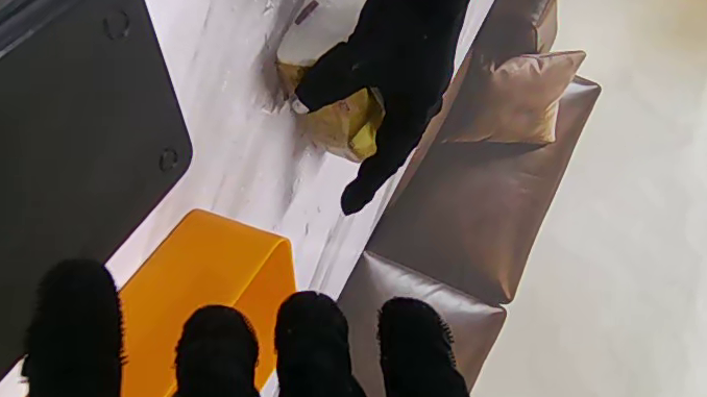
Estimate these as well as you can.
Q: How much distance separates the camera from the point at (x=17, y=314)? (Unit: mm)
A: 205 millimetres.
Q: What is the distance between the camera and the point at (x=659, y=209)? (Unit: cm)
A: 73.6 centimetres.
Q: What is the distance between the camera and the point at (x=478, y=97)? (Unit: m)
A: Its depth is about 0.886 metres.
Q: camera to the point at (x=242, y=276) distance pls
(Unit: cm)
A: That's 30.3 centimetres.
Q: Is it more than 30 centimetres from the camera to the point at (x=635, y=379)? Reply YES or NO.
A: YES
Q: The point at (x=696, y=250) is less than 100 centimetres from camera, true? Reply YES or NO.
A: YES
